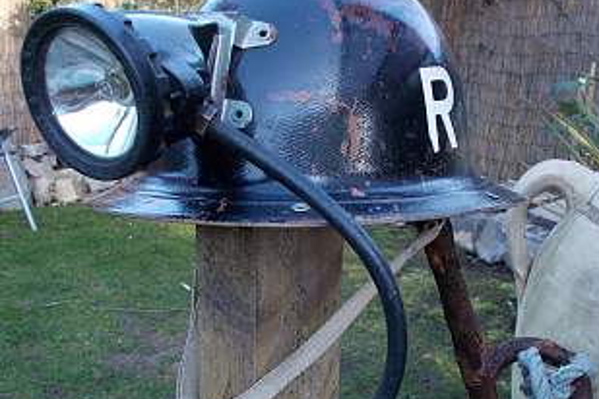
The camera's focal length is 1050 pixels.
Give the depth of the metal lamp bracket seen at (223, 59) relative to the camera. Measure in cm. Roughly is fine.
~67 cm
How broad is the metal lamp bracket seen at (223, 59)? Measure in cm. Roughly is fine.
~4 cm
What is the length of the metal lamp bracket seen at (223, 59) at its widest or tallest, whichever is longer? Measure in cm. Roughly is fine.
~7 cm
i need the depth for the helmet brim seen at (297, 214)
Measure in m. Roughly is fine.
~0.66 m
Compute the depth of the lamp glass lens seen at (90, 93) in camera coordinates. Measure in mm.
~649 mm
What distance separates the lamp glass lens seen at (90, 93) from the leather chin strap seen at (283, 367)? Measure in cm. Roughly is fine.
~22 cm
